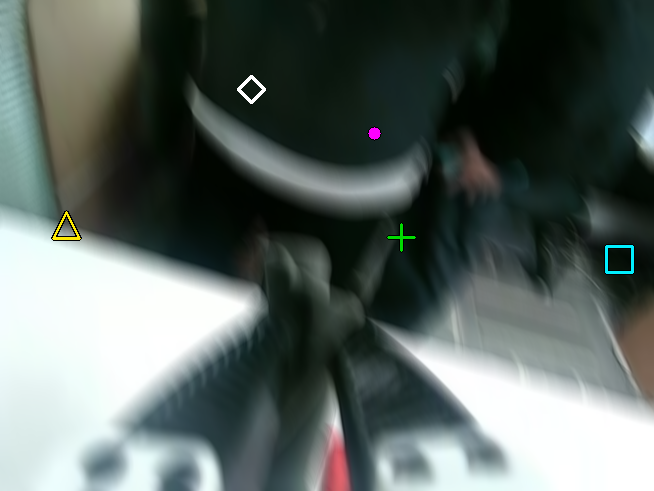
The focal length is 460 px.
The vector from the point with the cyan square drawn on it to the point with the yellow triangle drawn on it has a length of 228.7 centimeters.
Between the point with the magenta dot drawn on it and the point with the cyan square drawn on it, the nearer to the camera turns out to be the point with the magenta dot drawn on it.
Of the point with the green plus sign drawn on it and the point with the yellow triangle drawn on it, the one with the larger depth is the point with the yellow triangle drawn on it.
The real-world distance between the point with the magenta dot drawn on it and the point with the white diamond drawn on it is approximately 17.0 centimeters.
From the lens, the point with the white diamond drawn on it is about 60.4 centimeters away.
